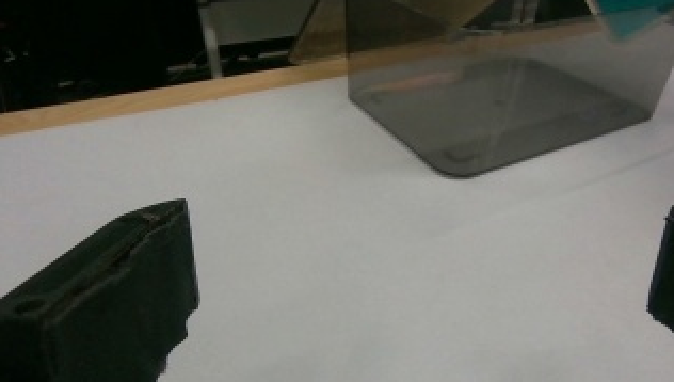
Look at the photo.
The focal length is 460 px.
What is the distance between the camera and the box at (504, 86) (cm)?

Approximately 27.5 cm.

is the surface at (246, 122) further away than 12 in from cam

Yes.

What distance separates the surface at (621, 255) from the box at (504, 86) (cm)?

Around 11.9 cm.

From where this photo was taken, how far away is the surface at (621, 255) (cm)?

Approximately 24.3 cm.

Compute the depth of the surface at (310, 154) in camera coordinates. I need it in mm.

Approximately 339 mm.

